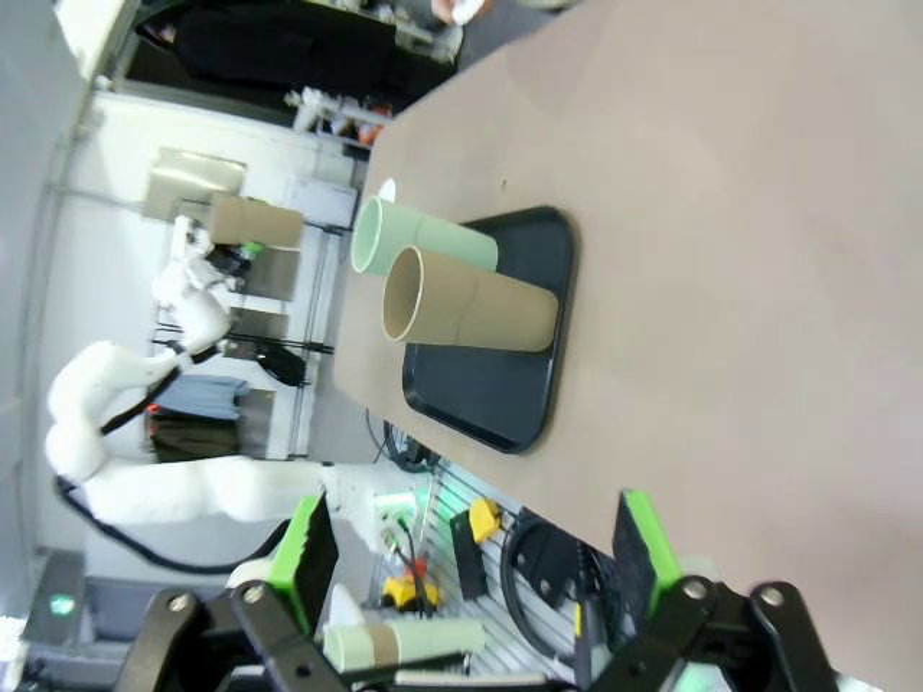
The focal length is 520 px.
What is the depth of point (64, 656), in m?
2.313
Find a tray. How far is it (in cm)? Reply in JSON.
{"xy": [492, 395], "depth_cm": 59.4}
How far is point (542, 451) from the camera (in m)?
0.509
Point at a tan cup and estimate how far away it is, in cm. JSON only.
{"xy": [443, 302], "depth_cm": 42.7}
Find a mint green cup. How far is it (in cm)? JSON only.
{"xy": [390, 227], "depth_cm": 52.8}
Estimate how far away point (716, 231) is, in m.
0.361
